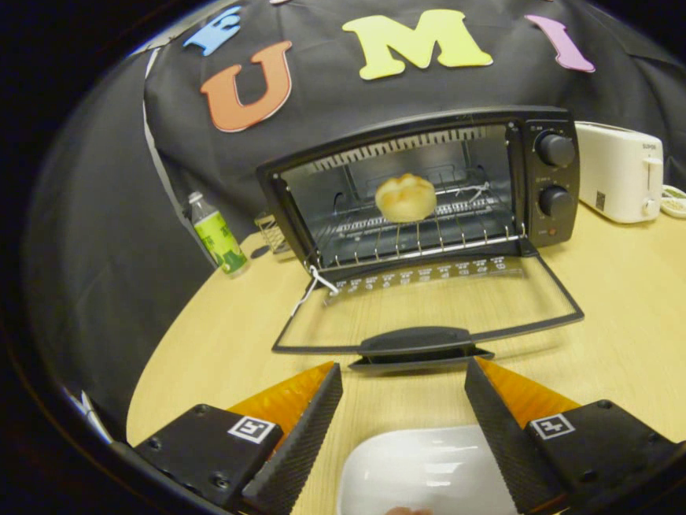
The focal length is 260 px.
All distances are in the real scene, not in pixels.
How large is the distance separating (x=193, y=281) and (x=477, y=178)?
892mm

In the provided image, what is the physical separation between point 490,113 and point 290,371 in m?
0.338

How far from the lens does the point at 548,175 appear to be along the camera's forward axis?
178 millimetres

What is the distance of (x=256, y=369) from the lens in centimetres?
25.6

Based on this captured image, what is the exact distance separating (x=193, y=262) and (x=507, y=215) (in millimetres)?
913

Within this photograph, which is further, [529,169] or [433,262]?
[433,262]

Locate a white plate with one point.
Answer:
(436, 474)

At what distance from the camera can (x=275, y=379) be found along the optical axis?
234mm

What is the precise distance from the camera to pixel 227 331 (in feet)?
1.142

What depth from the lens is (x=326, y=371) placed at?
0.440ft

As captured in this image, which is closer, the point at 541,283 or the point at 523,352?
the point at 523,352

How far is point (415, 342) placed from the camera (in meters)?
0.164

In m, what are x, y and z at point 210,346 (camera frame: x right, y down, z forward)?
(-0.209, 0.144, 0.331)

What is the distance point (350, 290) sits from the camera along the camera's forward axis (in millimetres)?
322

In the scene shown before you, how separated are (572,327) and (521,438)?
6.68 inches

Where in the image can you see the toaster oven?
(428, 190)

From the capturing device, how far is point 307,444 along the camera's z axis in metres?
0.076

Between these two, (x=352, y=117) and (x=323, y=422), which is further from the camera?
(x=352, y=117)

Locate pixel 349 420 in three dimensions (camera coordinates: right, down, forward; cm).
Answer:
(-0.3, 14.7, 16.7)

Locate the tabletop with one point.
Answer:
(664,324)
